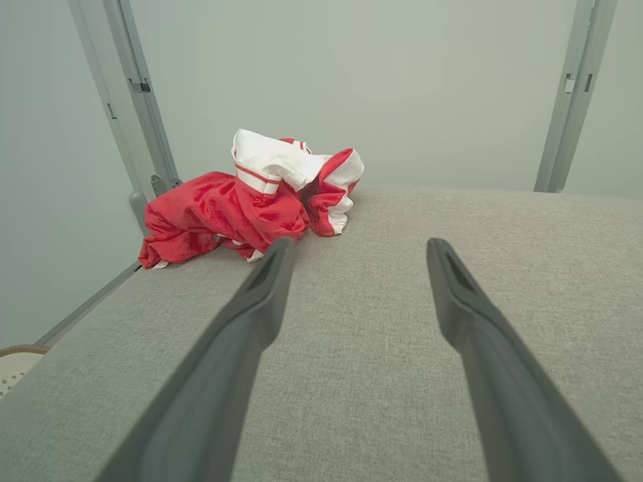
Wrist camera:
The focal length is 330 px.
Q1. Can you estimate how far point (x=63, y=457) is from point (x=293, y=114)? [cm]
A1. around 69.3 centimetres

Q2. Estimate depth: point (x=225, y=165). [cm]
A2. around 84.1 centimetres

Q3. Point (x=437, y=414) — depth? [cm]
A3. around 19.6 centimetres

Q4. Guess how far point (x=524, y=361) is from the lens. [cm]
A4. around 6.6 centimetres

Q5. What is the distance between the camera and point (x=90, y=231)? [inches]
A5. around 27.8 inches

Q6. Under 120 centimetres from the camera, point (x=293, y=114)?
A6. yes

